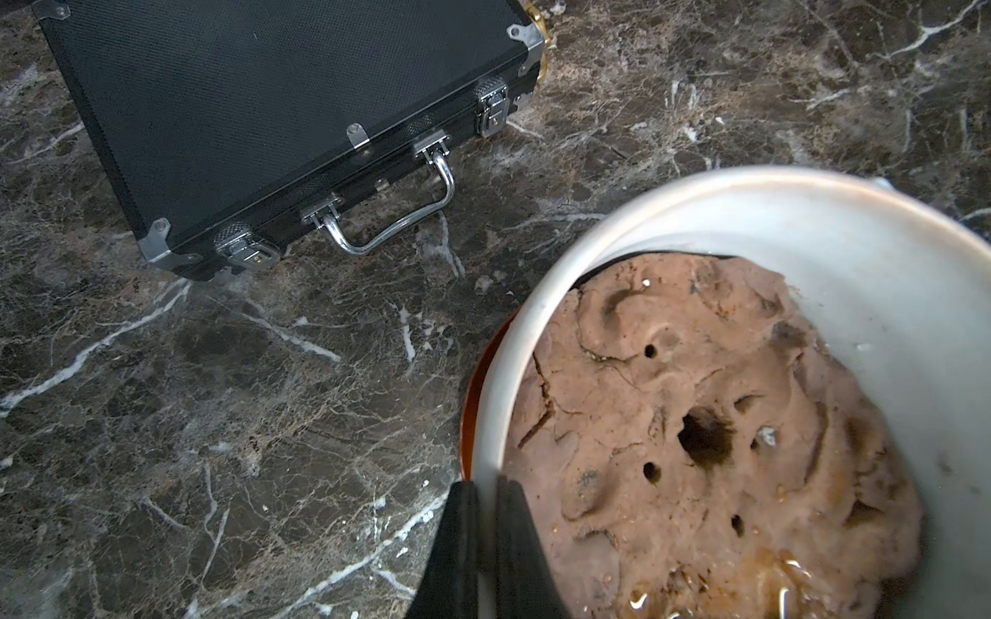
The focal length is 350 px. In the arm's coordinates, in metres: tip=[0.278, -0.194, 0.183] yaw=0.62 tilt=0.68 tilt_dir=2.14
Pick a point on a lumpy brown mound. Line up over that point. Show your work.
Lumpy brown mound: pixel (676, 499)
Going straight down, the gripper lands at: (478, 423)
Error right in the picture: about 0.075 m
Error up in the picture: about -0.013 m
Picture right, in the arm's axes = (cos(yaw), sin(yaw)) = (cos(0.62), sin(0.62)) = (0.814, 0.581)
Picture up, in the arm's axes = (-sin(yaw), cos(yaw)) = (-0.581, 0.814)
Move = error right * picture right + error up * picture up = 0.075 * (0.814, 0.581) + (-0.013) * (-0.581, 0.814) = (0.069, 0.033) m
Goal = tip + move = (0.278, -0.194) + (0.069, 0.033) = (0.347, -0.161) m
Length of the move = sqrt(0.069^2 + 0.033^2) = 0.076 m
Lined up before the move (within 0.02 m)? 0.076 >= 0.02, so no
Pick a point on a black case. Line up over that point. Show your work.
Black case: pixel (256, 110)
Going straight down, the gripper lands at: (478, 423)
Error right in the picture: about -0.148 m
Error up in the picture: about 0.194 m
Picture right, in the arm's axes = (cos(yaw), sin(yaw)) = (cos(0.62), sin(0.62)) = (0.814, 0.581)
Picture up, in the arm's axes = (-sin(yaw), cos(yaw)) = (-0.581, 0.814)
Move = error right * picture right + error up * picture up = -0.148 * (0.814, 0.581) + 0.194 * (-0.581, 0.814) = (-0.233, 0.072) m
Goal = tip + move = (0.278, -0.194) + (-0.233, 0.072) = (0.045, -0.122) m
Length of the move = sqrt((-0.233)^2 + 0.072^2) = 0.244 m
Lined up before the move (within 0.02 m)? 0.244 >= 0.02, so no
